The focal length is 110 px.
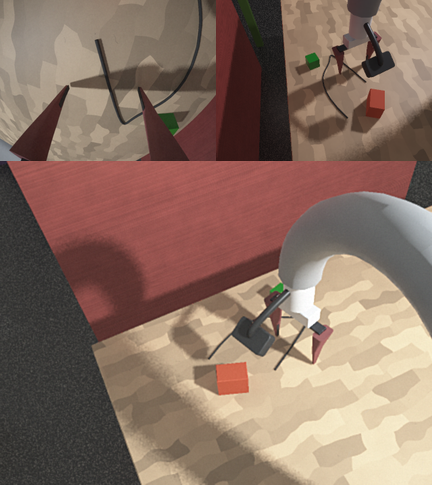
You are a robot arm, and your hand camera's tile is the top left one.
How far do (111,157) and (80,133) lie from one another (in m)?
0.196

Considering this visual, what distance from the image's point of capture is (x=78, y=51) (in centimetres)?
12.9

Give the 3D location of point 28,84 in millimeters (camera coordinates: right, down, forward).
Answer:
(-138, 7, 165)

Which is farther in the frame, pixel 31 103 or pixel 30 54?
pixel 31 103

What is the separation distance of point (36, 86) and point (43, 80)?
0.024m

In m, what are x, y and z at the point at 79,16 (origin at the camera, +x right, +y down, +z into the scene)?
(-0.031, -0.068, 0.105)

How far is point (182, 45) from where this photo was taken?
114 mm

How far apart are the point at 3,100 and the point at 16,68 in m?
0.154

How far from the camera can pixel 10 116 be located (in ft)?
0.820

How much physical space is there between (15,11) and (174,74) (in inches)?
9.24

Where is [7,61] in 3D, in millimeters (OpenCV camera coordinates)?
(-171, -33, 140)

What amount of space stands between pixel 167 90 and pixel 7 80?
289 mm

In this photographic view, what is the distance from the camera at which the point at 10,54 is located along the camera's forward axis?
0.132 meters

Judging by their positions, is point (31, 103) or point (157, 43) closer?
point (157, 43)

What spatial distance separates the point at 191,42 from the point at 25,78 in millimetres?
251

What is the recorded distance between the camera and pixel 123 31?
112mm

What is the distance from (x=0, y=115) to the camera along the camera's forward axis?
0.269 meters

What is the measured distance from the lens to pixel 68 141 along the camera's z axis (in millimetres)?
283

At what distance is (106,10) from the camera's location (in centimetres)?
10.1

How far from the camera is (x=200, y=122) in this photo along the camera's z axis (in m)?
0.433
